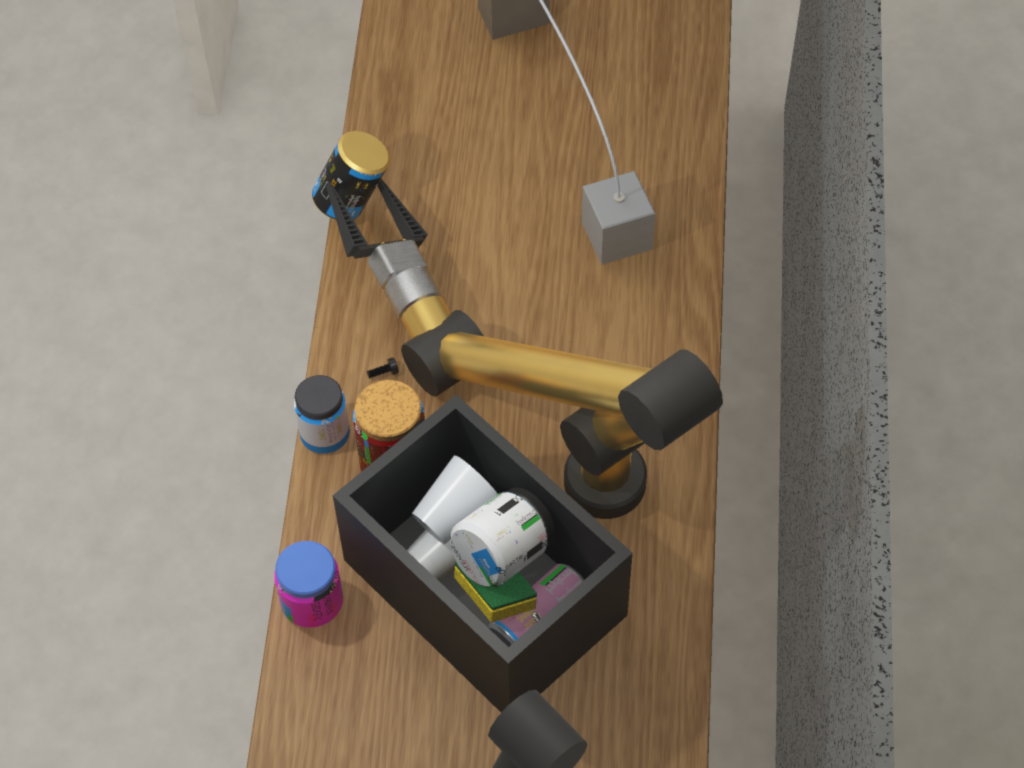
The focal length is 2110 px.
deeper object, the cup at (452, 499) vs the surface at (59, 404):
the surface at (59, 404)
the can at (352, 173) to the cup at (452, 499) dist:
0.5 meters
camera-to-jar at (308, 584) distance:
2.5 meters
